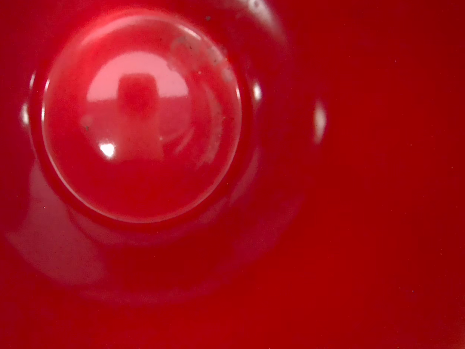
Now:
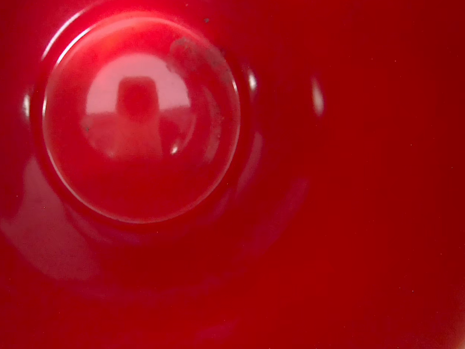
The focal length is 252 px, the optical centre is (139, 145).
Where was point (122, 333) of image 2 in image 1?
on the gripper
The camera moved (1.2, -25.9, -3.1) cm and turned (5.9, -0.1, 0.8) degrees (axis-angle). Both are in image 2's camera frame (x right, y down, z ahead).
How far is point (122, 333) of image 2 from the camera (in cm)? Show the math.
In image 1: it moves with the camera, so can't triangulate
Estimated depth ≈ 6.6 cm
